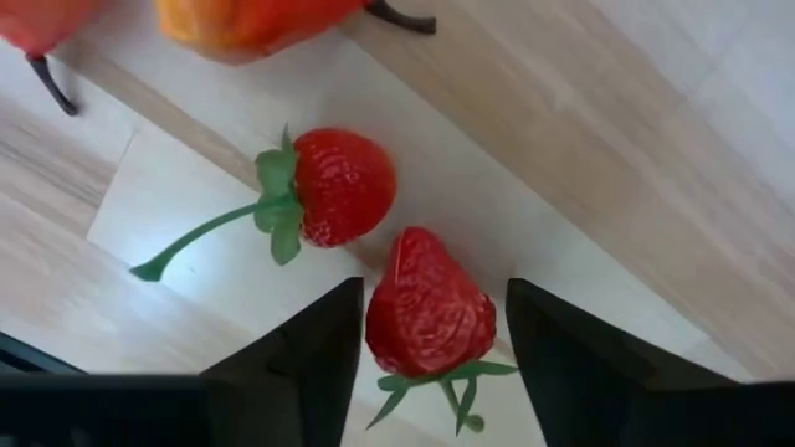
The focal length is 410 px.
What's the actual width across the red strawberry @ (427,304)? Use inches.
1.1
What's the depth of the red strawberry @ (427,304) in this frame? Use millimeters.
89
